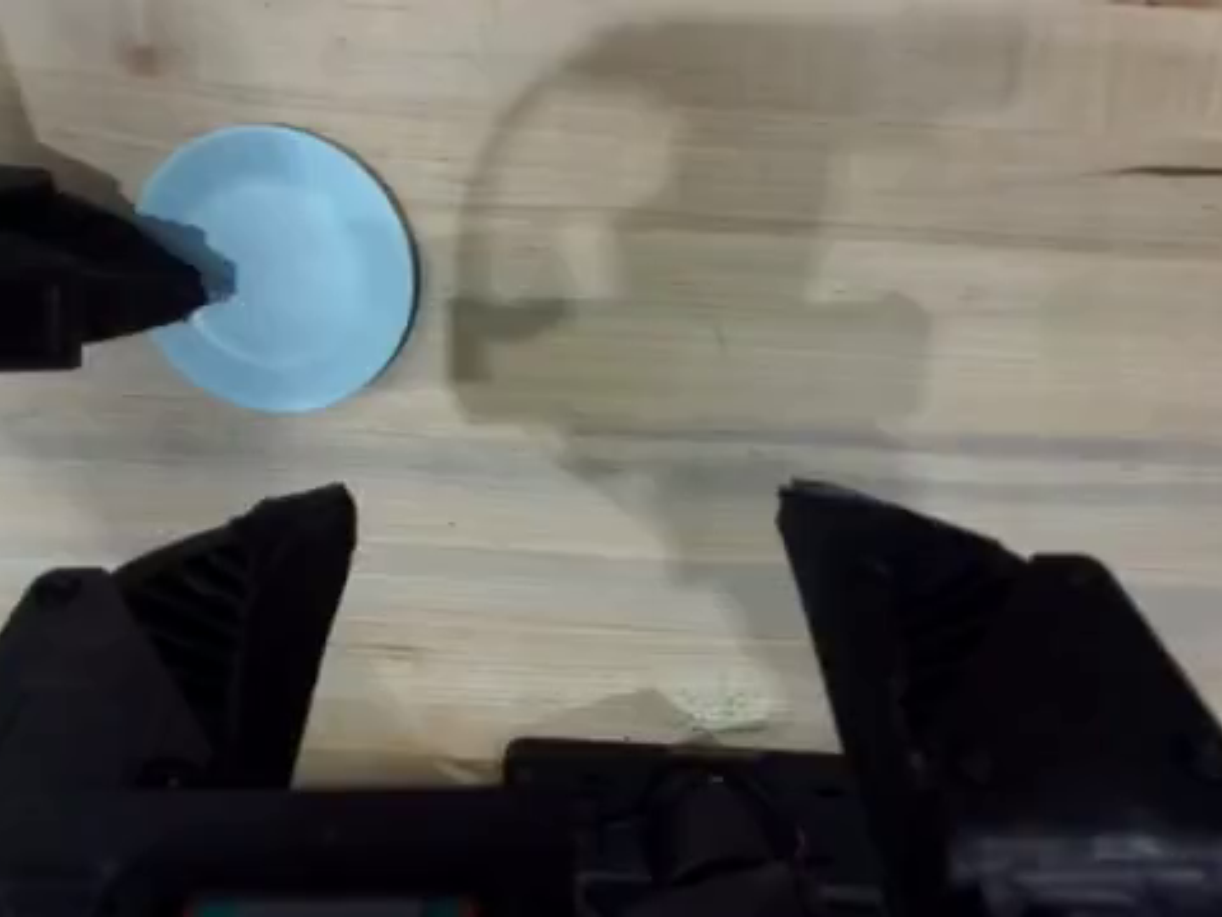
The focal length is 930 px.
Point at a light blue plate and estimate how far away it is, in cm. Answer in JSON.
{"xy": [291, 342], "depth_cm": 38.6}
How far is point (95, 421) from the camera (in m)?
0.40
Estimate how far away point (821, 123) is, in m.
0.36
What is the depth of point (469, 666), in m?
0.44
